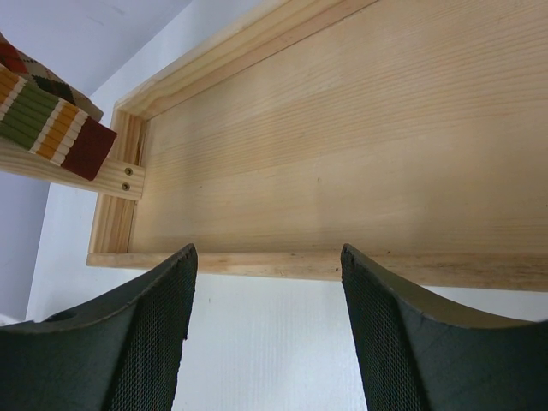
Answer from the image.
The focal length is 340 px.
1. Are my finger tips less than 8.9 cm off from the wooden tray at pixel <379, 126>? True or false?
false
